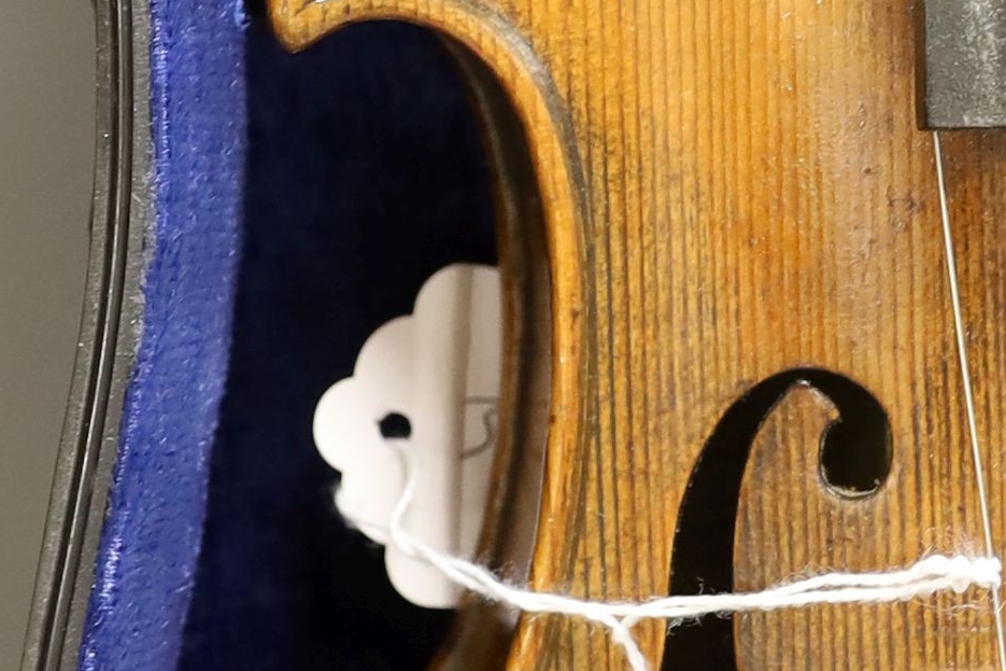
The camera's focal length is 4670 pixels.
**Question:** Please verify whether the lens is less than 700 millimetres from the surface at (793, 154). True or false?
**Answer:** true

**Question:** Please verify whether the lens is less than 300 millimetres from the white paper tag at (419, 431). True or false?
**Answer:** false

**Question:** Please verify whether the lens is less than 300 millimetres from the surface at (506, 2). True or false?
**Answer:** false

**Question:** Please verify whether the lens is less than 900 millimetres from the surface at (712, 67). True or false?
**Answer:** true

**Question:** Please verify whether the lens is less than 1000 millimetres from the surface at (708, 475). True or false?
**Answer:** true

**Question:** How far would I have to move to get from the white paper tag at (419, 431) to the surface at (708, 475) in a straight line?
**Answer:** about 2 inches

